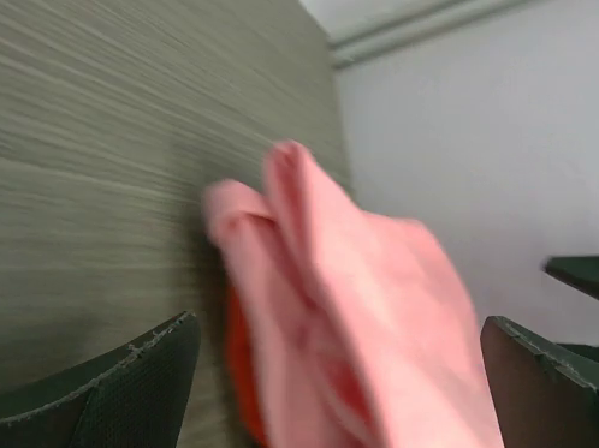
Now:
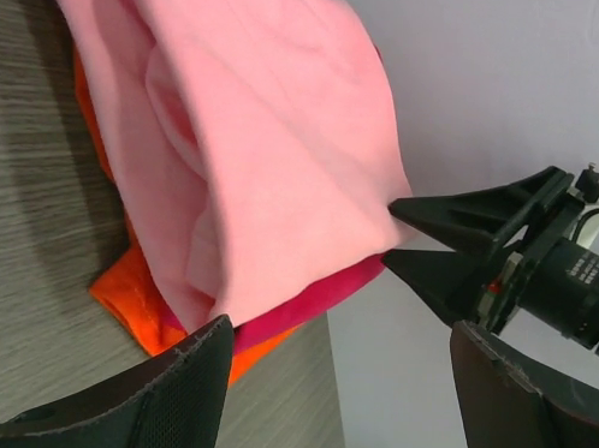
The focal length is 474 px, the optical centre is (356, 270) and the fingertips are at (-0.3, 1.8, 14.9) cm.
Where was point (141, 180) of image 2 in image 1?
out of view
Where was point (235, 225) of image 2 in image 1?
out of view
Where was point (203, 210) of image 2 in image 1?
out of view
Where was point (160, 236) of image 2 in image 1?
out of view
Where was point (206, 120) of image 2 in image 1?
[383, 398]
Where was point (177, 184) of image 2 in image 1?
[332, 447]
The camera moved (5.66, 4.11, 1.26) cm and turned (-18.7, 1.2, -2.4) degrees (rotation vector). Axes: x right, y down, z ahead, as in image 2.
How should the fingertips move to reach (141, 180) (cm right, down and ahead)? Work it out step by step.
Same point in image 1: out of view, so can't triangulate
Depth by eye ≈ 18.8 cm
Right of the camera = (x − centre x) × depth / focal length = (141 − 356) × 18.8 / 474 = -8.5 cm
Down from the camera = (y − centre y) × depth / focal length = (180 − 270) × 18.8 / 474 = -3.6 cm
Offset = (right, down, depth) − fingertips = (-8.5, -3.6, 18.8) − (-0.3, 1.8, 14.9) = (-8.2, -5.4, 3.9) cm
Is that point where the fingertips would close? no
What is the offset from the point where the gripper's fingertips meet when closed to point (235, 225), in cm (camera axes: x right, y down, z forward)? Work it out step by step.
Same point in image 1: out of view, so can't triangulate
Depth by eye ≈ 17.6 cm
Right of the camera = (x − centre x) × depth / focal length = (235 − 356) × 17.6 / 474 = -4.5 cm
Down from the camera = (y − centre y) × depth / focal length = (225 − 270) × 17.6 / 474 = -1.7 cm
Offset = (right, down, depth) − fingertips = (-4.5, -1.7, 17.6) − (-0.3, 1.8, 14.9) = (-4.2, -3.5, 2.7) cm
Is that point where the fingertips would close? no
